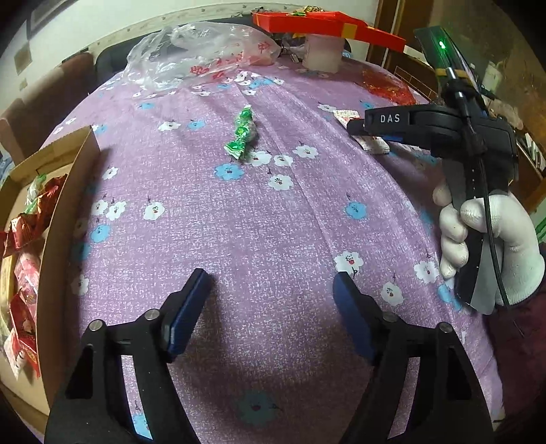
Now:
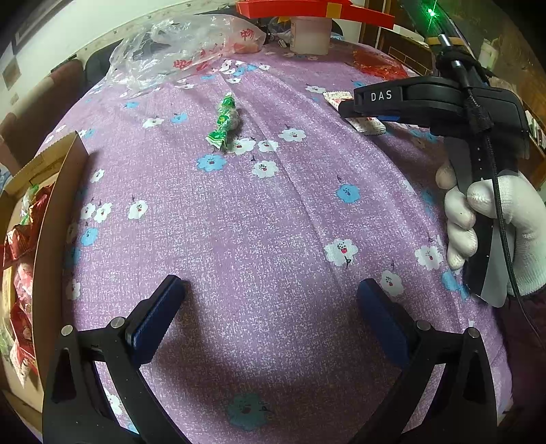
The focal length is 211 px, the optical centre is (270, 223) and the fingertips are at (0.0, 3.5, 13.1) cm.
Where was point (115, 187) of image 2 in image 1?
[129, 187]
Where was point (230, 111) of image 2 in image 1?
[249, 124]
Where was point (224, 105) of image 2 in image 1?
[242, 117]
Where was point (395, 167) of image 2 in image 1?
[400, 188]
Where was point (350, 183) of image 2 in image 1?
[358, 201]
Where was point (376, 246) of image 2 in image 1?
[379, 259]
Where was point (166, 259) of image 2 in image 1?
[183, 261]
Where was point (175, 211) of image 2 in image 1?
[193, 216]
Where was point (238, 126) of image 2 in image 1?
[255, 139]
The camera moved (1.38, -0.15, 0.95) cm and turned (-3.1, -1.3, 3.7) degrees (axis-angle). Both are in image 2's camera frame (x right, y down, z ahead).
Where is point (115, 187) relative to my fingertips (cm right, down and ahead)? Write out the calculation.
Same point in image 1: (129, 187)
Lens distortion: too large to triangulate
Estimated depth ≈ 15.1 cm
Right of the camera ≈ -14.0 cm
Down from the camera ≈ -3.3 cm
From the fingertips = (right, down, depth) − fingertips = (-14.0, -3.3, 15.1) − (0.0, 3.5, 13.1) = (-14.0, -6.8, 2.0) cm
Is that point where the fingertips would close? no
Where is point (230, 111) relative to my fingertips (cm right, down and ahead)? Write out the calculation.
Same point in image 1: (249, 124)
Lens distortion: too large to triangulate
Estimated depth ≈ 17.4 cm
Right of the camera ≈ -3.7 cm
Down from the camera ≈ -10.4 cm
From the fingertips = (right, down, depth) − fingertips = (-3.7, -10.4, 17.4) − (0.0, 3.5, 13.1) = (-3.7, -13.9, 4.3) cm
Is that point where the fingertips would close? no
